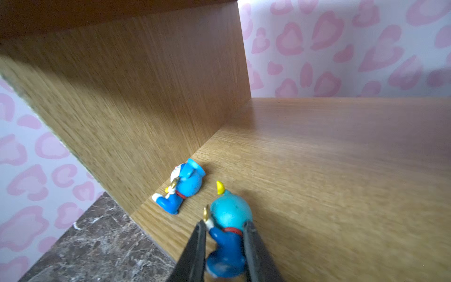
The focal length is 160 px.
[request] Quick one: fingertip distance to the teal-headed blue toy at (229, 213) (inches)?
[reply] 0.5
